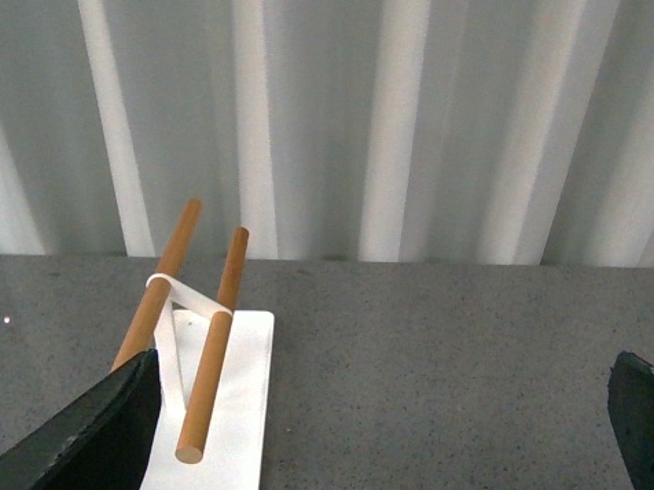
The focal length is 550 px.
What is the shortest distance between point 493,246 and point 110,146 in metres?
0.47

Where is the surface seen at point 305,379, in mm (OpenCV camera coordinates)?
(-20, 124, 502)

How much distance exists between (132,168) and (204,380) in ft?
1.14

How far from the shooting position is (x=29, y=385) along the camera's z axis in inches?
18.95

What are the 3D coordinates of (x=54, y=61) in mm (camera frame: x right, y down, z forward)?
(-290, -196, 587)

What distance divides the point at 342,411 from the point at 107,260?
368 millimetres

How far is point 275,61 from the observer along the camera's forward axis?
54.6 cm

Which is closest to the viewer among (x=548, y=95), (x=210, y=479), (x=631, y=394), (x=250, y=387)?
(x=631, y=394)

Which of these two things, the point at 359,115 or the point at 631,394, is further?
the point at 359,115

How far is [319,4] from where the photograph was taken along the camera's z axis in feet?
1.78

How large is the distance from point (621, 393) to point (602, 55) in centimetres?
56.2

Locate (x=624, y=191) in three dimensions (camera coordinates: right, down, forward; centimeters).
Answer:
(35.8, -6.4, 65.6)

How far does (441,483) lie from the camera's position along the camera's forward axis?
1.348 ft

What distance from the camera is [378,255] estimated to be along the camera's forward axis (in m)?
0.69

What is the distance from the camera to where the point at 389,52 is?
1.829 ft

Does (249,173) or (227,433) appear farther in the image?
(249,173)

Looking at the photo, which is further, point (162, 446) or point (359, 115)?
point (359, 115)

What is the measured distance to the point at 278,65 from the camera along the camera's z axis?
549mm

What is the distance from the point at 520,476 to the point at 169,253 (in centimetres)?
31.9

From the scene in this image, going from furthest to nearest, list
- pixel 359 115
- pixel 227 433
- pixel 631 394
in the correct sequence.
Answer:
pixel 359 115
pixel 227 433
pixel 631 394

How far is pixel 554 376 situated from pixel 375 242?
0.26 meters

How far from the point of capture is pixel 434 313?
600 mm

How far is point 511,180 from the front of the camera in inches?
25.24
